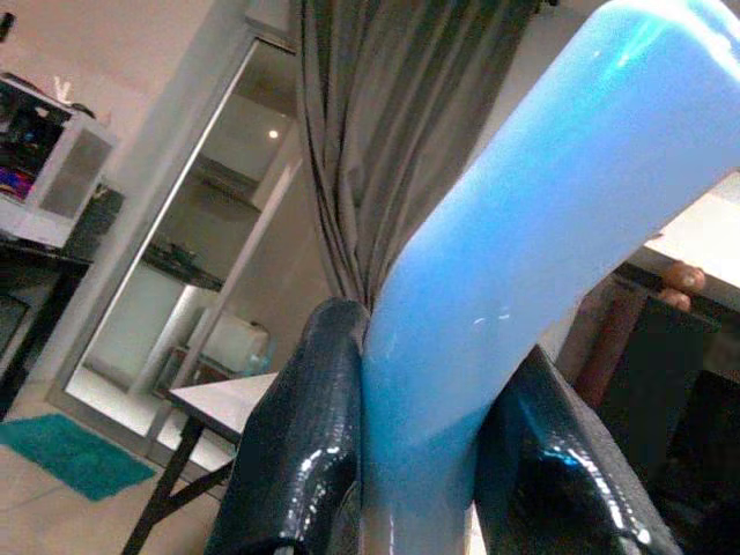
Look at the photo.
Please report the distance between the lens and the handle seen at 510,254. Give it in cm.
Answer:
5.8 cm
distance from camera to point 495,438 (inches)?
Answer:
2.6 in
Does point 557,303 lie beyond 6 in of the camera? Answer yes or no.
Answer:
no
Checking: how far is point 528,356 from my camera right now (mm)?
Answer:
72 mm
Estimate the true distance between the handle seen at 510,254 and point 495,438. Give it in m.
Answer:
0.027 m
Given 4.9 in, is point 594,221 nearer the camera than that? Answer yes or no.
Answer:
yes
